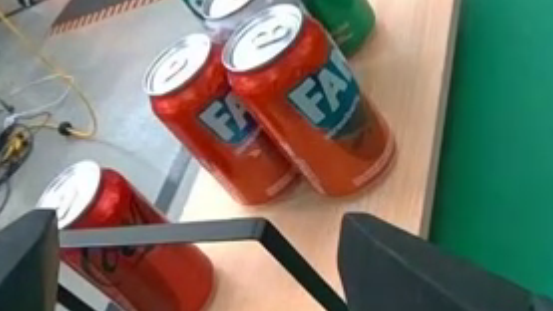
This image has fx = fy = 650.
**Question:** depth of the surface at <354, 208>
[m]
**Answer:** 0.436 metres

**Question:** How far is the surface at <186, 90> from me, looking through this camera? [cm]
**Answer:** 40.2 centimetres

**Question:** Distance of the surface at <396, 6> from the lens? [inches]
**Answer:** 21.7 inches

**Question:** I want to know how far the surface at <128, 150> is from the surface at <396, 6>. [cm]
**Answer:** 194.3 centimetres

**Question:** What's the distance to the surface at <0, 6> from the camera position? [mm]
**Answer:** 4448 millimetres

